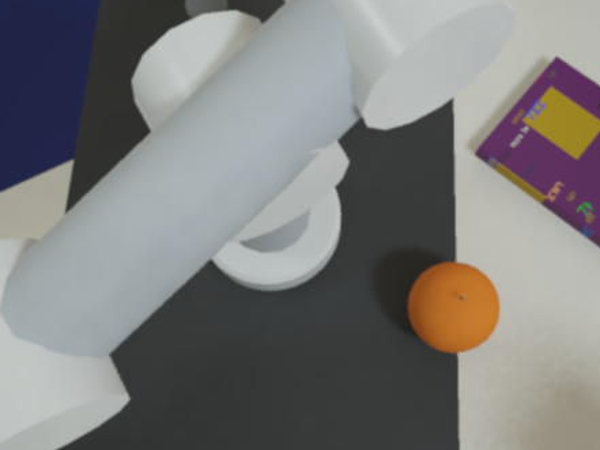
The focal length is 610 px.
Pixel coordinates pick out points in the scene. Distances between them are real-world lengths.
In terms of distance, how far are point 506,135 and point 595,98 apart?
9.6 centimetres

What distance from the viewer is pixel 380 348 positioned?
1.724 ft

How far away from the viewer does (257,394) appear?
20.47 inches

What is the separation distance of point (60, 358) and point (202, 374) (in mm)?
212

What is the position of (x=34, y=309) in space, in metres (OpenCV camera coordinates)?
(-0.138, 0.044, 0.324)

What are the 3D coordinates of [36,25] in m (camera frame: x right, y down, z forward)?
(-0.695, -0.526, 1.671)

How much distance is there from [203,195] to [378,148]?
0.299 meters

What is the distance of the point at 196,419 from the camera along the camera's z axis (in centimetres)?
51.7

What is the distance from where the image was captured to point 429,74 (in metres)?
0.323

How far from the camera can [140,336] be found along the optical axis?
0.542 m

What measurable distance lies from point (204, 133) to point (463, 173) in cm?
32.7

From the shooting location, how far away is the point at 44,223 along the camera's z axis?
581mm

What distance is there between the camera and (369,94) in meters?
0.308

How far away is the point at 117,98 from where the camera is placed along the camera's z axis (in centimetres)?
61.7

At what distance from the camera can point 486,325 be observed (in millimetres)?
468

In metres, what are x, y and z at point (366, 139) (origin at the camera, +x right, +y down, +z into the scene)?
(0.065, -0.083, 0.588)
